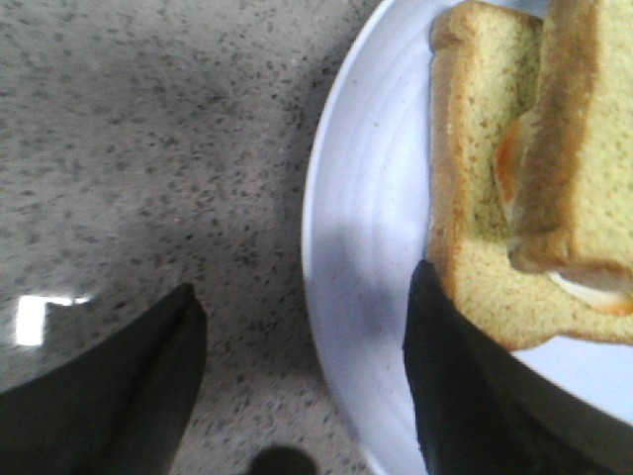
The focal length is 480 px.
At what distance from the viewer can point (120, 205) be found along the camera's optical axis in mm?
156

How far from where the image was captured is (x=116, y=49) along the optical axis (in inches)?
6.20

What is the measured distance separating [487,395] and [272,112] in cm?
12.0

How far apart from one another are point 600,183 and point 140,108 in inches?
5.35

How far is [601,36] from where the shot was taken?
0.428 ft

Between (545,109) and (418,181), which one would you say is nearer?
(545,109)

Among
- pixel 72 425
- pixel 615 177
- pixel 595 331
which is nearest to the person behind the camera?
pixel 72 425

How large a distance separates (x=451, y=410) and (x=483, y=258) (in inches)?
3.18

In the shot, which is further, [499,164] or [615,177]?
[499,164]

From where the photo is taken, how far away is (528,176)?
0.430ft

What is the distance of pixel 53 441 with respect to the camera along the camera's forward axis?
0.198ft

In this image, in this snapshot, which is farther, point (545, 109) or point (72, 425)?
point (545, 109)

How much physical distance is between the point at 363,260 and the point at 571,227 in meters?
0.070

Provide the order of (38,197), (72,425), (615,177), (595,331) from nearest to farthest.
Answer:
(72,425)
(615,177)
(38,197)
(595,331)

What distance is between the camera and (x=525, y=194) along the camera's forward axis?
0.427 ft

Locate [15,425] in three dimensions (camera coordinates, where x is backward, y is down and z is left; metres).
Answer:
(-0.063, 0.027, 0.039)

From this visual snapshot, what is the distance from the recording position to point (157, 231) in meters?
0.159

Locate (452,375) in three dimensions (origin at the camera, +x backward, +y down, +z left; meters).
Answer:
(-0.093, 0.030, -0.026)

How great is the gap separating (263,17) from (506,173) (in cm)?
9.8

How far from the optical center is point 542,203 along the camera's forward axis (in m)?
0.124

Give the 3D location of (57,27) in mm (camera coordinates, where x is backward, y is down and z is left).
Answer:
(-154, -59, 81)

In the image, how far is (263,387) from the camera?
0.166m

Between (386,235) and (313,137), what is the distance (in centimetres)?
4.4
